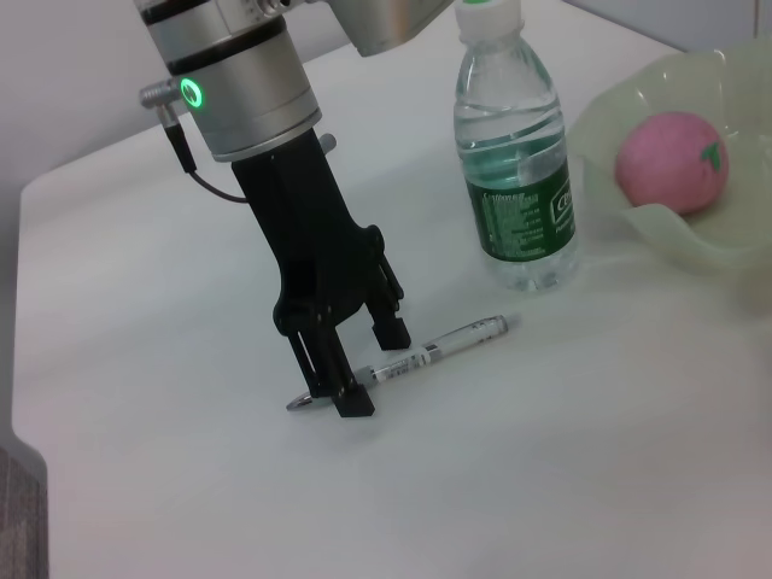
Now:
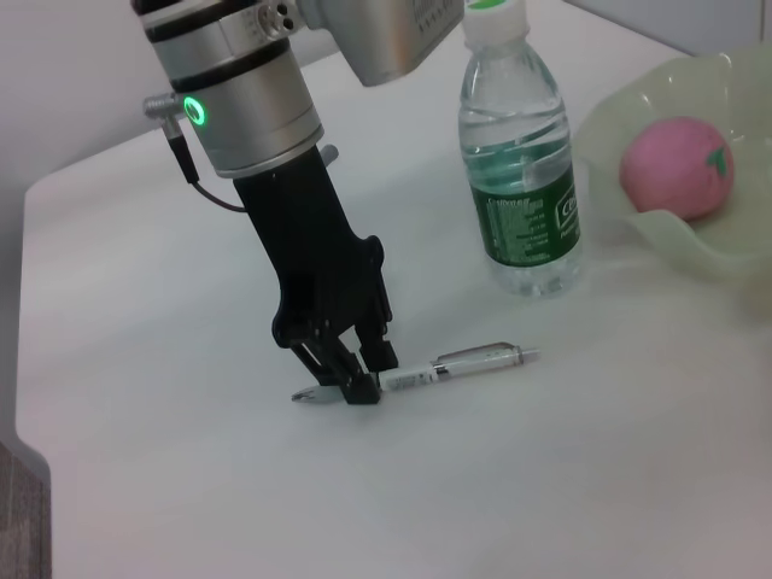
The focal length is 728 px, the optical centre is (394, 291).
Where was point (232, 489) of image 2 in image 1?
[229, 483]
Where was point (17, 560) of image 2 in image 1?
[15, 560]
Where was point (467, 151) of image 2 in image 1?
[462, 146]
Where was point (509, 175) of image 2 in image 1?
[505, 170]
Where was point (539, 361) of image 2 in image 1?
[535, 355]
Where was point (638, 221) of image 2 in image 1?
[633, 215]
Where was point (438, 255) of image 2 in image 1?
[434, 250]
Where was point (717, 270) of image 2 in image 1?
[711, 264]
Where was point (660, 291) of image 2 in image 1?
[655, 285]
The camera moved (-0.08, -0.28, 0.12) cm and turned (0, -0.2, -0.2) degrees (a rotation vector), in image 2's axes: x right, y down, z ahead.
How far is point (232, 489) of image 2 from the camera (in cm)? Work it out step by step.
In image 1: (229, 483)
Lens distortion: small
Corrected for the turn = (229, 483) rotated by (0, 0.2, 0.2) degrees = (231, 482)
Disparity in y = 482 - 489 = -7 px, too small to triangulate
Depth: about 40.8 cm
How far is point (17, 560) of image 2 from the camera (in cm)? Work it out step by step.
In image 1: (15, 560)
Lens distortion: small
Corrected for the turn = (15, 560) rotated by (0, 0.2, 0.2) degrees = (17, 558)
Disparity in y = 558 - 560 = -2 px, too small to triangulate
Depth: about 144.8 cm
